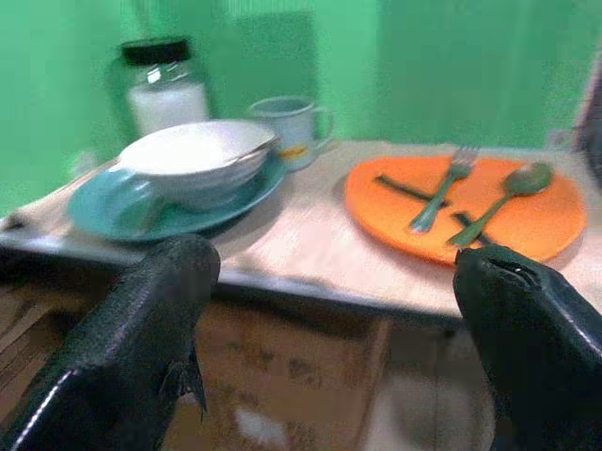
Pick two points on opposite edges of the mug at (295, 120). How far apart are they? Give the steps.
Physical size: about 9.3 cm
Edge pixels: (280, 97), (318, 154)
Size in pixels = sqrt((318 - 280)^2 + (154 - 97)^2) = 69 px
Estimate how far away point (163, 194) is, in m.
0.381
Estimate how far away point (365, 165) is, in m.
0.470
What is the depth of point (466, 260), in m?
0.094
